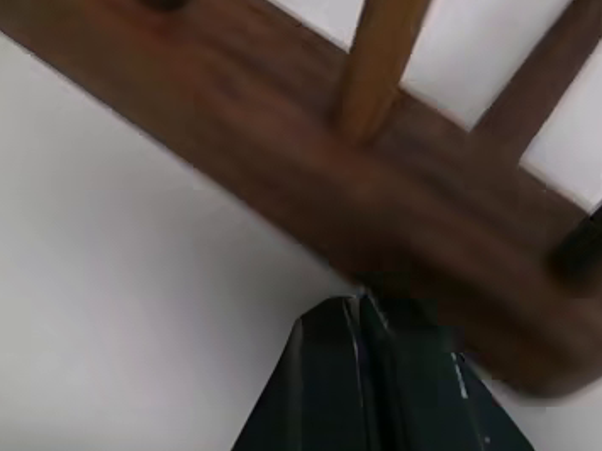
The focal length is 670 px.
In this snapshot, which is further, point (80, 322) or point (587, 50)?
point (587, 50)

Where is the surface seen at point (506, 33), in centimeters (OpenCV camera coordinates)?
(4.6, -4.3, 15.4)

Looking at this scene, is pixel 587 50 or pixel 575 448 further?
pixel 587 50

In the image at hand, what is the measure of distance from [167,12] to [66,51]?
0.070 feet

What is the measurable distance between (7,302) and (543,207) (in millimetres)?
85

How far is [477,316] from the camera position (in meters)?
0.100

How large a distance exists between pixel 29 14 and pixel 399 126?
71 millimetres

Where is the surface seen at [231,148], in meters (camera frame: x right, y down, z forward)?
(-0.012, -0.013, 0.112)

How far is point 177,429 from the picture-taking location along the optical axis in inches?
3.87

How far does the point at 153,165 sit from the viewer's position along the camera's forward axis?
12.0 centimetres

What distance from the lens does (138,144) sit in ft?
0.401

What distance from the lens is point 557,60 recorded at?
139 millimetres

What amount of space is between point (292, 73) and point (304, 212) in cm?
2.3

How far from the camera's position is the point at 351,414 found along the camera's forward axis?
0.065 metres

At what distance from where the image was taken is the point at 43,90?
0.411 ft

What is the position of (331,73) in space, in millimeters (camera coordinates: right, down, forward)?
(5, -25, 112)

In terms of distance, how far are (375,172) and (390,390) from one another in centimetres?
4.5

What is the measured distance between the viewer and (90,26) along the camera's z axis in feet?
0.380

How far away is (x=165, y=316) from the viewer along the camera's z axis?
0.350 ft

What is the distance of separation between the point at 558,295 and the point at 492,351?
0.013 metres
